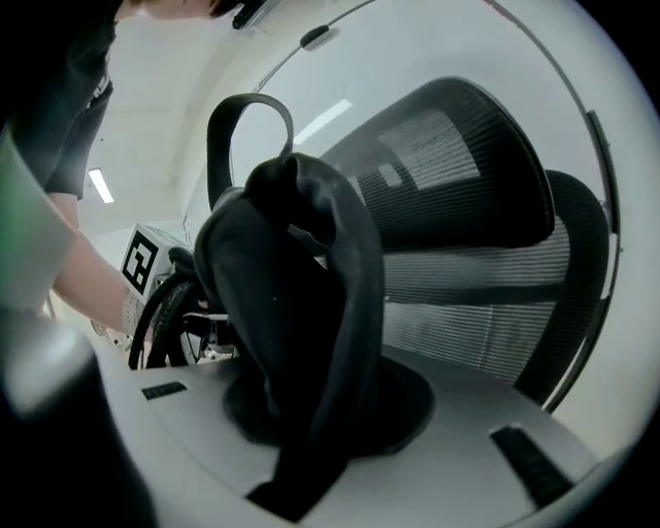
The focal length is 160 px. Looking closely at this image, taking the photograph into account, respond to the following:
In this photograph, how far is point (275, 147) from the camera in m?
0.464

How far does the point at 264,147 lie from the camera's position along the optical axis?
0.503 meters

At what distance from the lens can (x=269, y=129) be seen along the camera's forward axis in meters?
0.461

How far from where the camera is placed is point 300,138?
0.386 meters

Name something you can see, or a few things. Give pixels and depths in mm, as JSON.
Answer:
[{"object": "looped strap", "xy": [248, 128], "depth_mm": 543}]

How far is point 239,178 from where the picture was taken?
68.2 centimetres

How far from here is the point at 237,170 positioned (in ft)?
2.231

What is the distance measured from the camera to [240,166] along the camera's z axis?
0.654 meters
